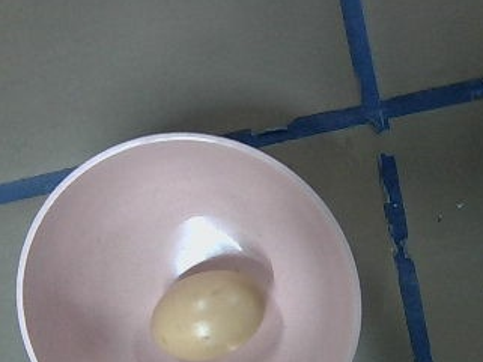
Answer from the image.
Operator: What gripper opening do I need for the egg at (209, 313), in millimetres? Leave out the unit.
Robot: 53
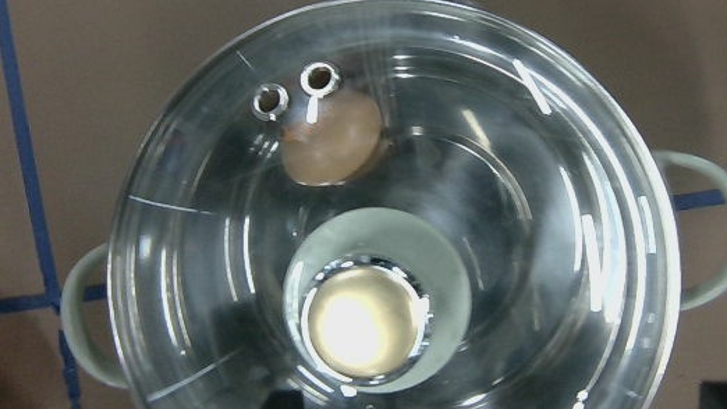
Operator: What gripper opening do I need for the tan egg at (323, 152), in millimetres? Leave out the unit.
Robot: 39
